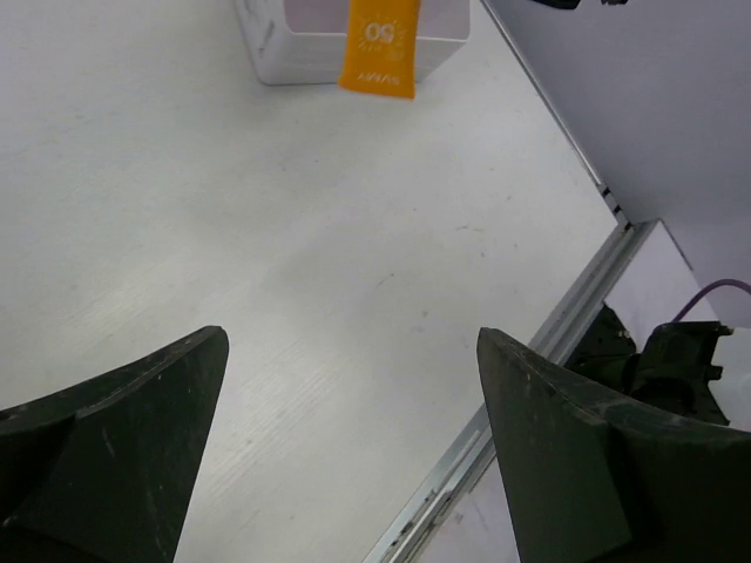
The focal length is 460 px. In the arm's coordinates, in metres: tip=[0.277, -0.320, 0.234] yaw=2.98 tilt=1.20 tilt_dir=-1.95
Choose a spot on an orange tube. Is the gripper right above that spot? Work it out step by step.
Orange tube: pixel (381, 28)
Spot straight below the gripper: (217, 376)
Error right in the image ~ 0.031 m
Error up in the image ~ 0.164 m
Image right, in the arm's axes = (cos(yaw), sin(yaw)) = (cos(2.98), sin(2.98)) = (-0.987, 0.161)
Image up, in the arm's axes = (-sin(yaw), cos(yaw)) = (-0.161, -0.987)
Move = error right * image right + error up * image up = 0.031 * (-0.987, 0.161) + 0.164 * (-0.161, -0.987) = (-0.057, -0.157) m
Goal = tip + move = (0.277, -0.320) + (-0.057, -0.157) = (0.220, -0.477) m
Length of the move = sqrt((-0.057)**2 + (-0.157)**2) = 0.167 m
Lined up (within 0.02 m)? 0.167 >= 0.02, so no
